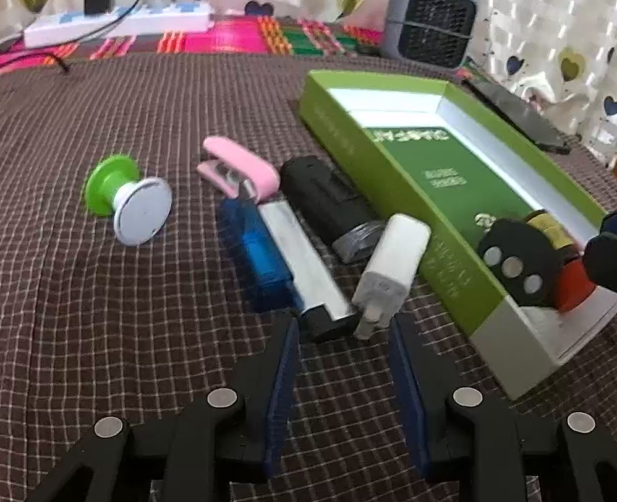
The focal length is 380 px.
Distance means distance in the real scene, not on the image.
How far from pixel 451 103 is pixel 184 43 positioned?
29.8 cm

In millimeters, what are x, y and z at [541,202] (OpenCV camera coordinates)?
(178, -36, 251)

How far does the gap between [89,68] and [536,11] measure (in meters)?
0.73

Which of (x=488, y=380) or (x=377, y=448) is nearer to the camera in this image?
(x=377, y=448)

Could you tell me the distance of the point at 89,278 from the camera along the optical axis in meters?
0.15

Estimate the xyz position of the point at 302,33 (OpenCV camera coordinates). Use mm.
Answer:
(-13, -296, 462)

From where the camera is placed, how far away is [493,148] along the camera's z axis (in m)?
0.28

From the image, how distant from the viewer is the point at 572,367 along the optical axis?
0.16 metres

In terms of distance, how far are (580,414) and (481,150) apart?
0.910ft

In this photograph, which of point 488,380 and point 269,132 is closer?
point 488,380

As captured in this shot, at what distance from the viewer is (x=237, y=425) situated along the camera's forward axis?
76mm

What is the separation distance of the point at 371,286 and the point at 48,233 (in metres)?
0.16

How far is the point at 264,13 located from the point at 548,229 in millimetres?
519

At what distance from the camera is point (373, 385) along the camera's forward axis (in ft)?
0.47

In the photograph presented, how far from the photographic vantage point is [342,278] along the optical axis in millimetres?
180

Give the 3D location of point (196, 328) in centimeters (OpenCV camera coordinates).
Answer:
(-4.6, 3.2, 14.8)

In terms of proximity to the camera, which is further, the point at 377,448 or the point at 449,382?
the point at 377,448

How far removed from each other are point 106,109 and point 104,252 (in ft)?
0.49

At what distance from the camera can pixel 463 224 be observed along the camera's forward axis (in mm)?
219

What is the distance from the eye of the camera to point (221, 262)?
17.4 centimetres

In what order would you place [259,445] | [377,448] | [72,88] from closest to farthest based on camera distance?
1. [259,445]
2. [377,448]
3. [72,88]

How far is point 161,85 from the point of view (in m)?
0.29

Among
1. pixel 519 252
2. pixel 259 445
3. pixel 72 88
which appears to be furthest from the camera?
pixel 72 88
